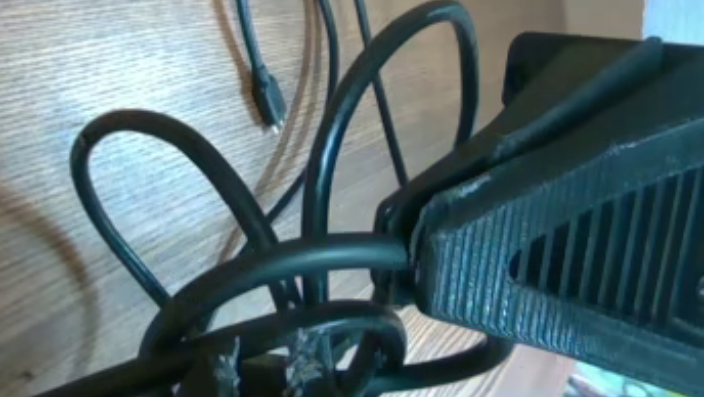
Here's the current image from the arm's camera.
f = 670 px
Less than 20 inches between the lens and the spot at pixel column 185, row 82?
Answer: yes
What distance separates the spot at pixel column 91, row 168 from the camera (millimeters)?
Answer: I'd say 230 millimeters.
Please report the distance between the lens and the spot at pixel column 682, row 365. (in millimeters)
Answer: Its depth is about 128 millimeters.
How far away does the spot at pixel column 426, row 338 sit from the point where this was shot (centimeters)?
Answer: It's roughly 49.3 centimeters from the lens.
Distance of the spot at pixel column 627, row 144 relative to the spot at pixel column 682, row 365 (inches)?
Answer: That's roughly 1.7 inches.
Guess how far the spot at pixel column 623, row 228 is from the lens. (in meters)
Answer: 0.121 meters or so.
